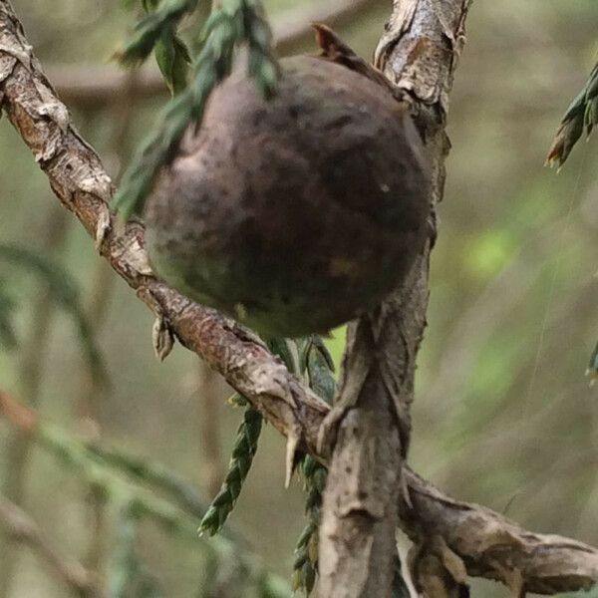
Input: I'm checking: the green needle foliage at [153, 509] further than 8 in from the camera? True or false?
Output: false
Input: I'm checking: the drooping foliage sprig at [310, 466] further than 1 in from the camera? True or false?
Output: true
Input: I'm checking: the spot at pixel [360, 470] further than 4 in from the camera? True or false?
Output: false
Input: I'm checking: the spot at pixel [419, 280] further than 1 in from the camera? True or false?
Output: true
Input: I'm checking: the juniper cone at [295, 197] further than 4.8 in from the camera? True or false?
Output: false
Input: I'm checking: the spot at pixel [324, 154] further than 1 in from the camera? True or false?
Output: true
